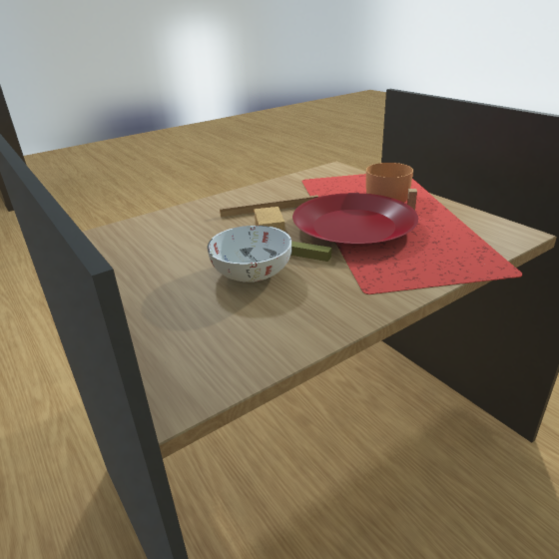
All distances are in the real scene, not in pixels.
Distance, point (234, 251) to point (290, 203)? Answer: about 28.9 centimetres
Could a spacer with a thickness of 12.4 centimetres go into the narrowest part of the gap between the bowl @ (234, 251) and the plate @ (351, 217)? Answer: no
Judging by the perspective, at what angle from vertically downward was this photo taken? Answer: about 59°
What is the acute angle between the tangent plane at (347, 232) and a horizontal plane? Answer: about 0°
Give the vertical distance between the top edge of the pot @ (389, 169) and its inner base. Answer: about 7.2 centimetres
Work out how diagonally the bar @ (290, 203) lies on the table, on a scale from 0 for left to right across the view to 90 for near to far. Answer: about 13°
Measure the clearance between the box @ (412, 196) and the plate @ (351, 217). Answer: about 1.7 centimetres
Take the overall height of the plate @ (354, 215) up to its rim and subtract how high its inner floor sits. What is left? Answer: about 2.5 centimetres
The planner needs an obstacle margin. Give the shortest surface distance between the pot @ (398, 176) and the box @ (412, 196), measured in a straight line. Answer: about 2.6 centimetres
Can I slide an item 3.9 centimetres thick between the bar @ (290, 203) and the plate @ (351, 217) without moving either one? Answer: no
